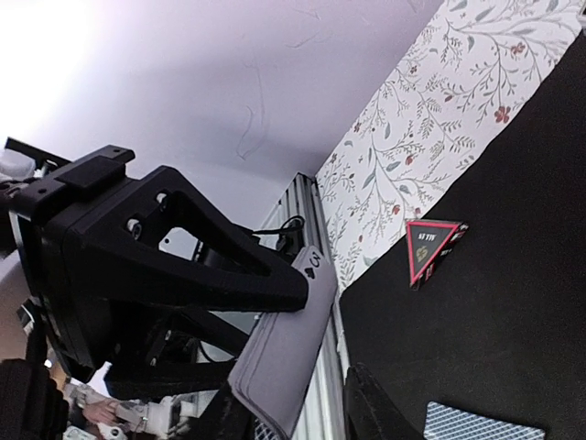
**How far is the cards at pixel [293, 340] located from the spot at pixel [236, 83]?**
47.1 cm

**How far is the spot at pixel [50, 316] located from the spot at pixel [347, 40]?**
50.3 cm

**How far is the spot at pixel [157, 421] located from the spot at pixel [493, 403]?**
97.5 cm

